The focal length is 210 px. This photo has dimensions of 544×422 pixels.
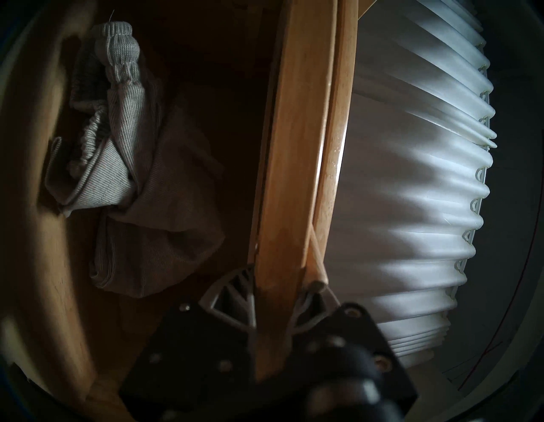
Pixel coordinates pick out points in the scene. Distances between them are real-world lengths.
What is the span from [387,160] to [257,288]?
1.18 m

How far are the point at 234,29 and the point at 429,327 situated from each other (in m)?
2.07

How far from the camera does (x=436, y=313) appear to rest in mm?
1424

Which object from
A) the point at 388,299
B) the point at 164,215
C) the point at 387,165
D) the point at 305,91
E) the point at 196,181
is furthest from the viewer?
the point at 388,299

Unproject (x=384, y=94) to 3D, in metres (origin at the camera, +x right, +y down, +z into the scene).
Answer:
(0.584, -0.579, 0.955)

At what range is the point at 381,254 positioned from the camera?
3.803ft

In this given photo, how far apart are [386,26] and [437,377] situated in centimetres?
265.0

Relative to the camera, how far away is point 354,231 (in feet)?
3.58

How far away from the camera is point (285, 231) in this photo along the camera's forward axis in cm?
8.8

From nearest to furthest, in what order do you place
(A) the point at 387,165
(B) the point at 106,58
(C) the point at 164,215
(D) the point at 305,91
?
(D) the point at 305,91
(B) the point at 106,58
(C) the point at 164,215
(A) the point at 387,165

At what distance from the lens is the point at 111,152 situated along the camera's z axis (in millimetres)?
120

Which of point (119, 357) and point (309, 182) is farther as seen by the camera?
point (119, 357)

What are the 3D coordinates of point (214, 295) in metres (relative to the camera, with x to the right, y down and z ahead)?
(-0.023, 0.037, 0.086)

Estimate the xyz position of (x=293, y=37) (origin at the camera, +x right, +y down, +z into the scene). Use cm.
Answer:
(1.0, -7.0, 7.5)

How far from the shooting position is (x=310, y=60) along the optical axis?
0.08 meters

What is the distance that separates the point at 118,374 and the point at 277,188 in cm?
26.0

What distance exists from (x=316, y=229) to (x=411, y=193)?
126.3cm

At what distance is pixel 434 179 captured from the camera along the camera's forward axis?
1.13 meters

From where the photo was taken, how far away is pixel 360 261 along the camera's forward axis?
1139mm

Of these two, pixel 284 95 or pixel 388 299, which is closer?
pixel 284 95

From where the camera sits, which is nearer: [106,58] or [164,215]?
[106,58]

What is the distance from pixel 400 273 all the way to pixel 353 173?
2.465ft

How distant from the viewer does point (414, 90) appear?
97.8 cm
